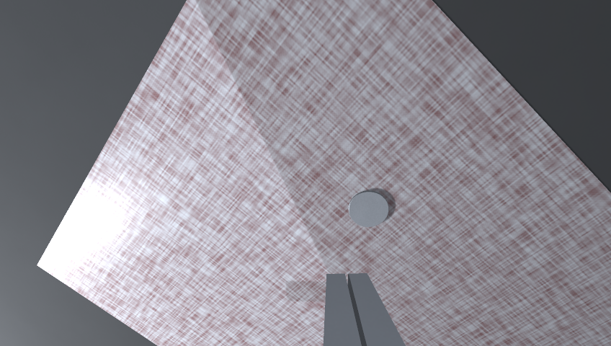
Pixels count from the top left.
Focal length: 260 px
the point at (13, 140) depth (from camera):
15.8 centimeters
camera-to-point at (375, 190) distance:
14.3 centimeters
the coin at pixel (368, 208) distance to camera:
14.5 centimeters
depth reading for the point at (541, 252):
14.5 centimeters
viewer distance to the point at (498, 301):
15.8 centimeters
